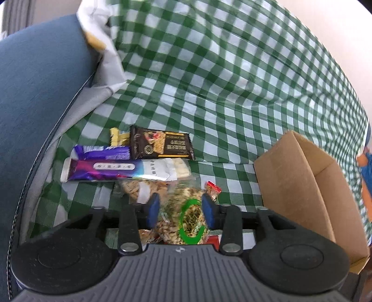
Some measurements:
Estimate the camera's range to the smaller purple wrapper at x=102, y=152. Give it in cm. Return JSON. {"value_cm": 23.7}
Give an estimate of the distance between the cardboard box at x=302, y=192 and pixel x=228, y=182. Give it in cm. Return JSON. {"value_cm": 15.1}
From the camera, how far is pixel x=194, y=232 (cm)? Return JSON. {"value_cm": 18.9}
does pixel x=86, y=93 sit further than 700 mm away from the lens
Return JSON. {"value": false}
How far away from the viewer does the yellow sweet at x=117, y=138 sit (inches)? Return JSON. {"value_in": 10.9}
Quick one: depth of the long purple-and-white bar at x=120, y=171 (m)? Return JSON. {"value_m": 0.218}
